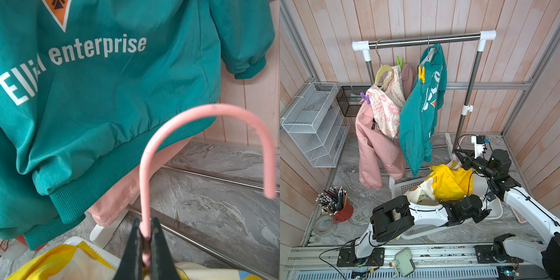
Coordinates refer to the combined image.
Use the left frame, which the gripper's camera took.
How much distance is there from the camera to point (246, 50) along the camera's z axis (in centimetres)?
27.3

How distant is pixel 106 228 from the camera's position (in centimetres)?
42.6

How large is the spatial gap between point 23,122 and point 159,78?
0.191 m

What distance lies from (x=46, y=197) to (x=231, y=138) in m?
0.533

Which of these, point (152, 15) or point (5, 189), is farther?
point (152, 15)

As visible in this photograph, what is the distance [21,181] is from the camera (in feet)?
0.561

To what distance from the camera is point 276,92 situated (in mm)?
360

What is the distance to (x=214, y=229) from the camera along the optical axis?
33.7 centimetres

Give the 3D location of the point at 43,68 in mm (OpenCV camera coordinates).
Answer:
(-102, -71, 170)

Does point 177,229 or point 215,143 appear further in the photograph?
point 215,143

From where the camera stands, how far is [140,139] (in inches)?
9.74

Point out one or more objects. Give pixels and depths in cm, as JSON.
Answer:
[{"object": "teal jacket", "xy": [91, 97], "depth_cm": 21.0}]

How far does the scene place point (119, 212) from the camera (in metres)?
0.376

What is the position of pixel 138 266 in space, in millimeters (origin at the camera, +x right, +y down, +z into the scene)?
(0, 46, 62)

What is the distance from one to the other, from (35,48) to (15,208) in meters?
0.153

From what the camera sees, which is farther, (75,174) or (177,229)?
(177,229)

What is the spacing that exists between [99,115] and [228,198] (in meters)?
0.353

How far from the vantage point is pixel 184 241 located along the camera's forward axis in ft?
1.141
